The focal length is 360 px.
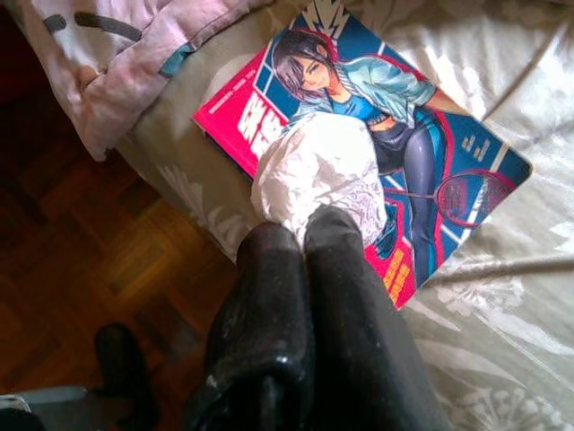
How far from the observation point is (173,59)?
0.273m

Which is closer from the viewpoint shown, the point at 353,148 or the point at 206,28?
the point at 353,148

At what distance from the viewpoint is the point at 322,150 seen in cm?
10.2

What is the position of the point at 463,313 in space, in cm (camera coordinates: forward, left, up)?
(25.7, -12.9, -7.2)

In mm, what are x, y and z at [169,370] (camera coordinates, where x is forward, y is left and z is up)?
(655, 211, -286)

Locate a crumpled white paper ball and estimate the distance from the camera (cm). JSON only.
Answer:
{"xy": [314, 171], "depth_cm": 9.8}

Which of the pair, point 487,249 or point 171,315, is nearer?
point 487,249

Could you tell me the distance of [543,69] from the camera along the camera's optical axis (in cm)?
27.5

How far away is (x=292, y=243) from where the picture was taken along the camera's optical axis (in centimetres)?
7.7

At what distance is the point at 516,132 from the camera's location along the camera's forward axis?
26.9 cm

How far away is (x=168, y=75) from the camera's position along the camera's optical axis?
0.912 ft

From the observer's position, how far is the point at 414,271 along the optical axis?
0.248 m

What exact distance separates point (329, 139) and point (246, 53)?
0.204 m

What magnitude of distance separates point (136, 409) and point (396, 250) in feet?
1.914

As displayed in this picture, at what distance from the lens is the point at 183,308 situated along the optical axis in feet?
2.182

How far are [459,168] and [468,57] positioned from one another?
95 millimetres

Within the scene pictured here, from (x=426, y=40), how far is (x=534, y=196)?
0.145 m
